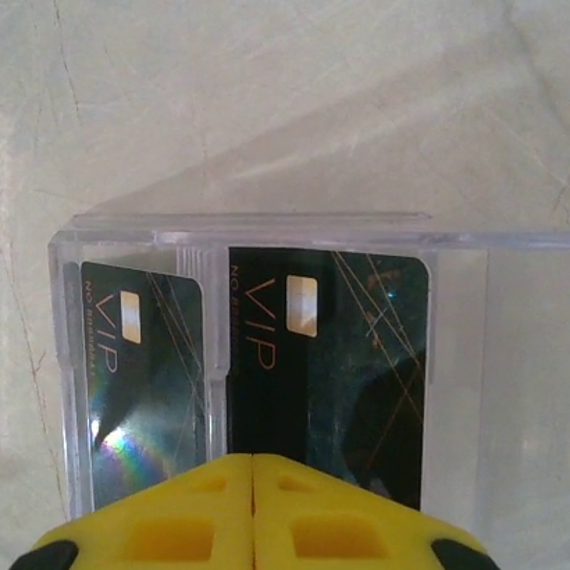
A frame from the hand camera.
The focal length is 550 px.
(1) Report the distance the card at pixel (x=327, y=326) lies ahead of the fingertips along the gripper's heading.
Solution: Approx. 11 mm
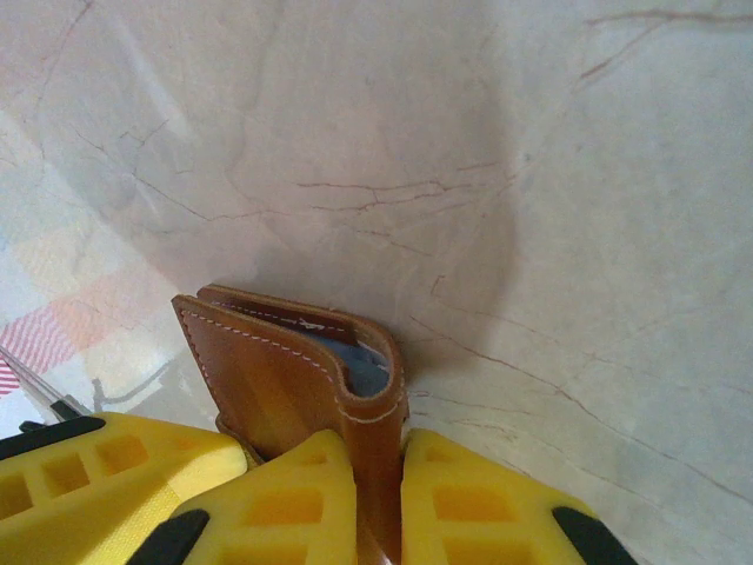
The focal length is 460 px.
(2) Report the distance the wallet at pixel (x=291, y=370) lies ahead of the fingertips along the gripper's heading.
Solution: Approx. 5 mm
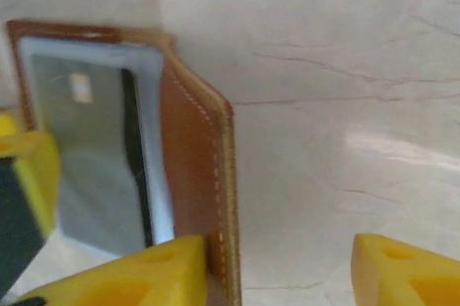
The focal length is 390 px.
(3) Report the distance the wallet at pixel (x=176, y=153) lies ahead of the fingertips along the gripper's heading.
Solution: Approx. 33 mm
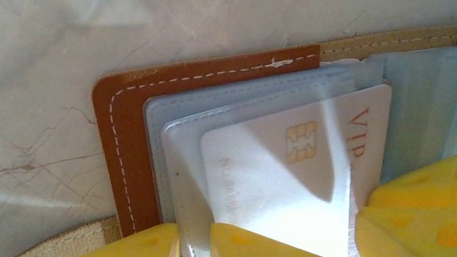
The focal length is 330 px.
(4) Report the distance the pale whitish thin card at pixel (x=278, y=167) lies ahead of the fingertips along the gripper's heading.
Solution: Approx. 5 mm
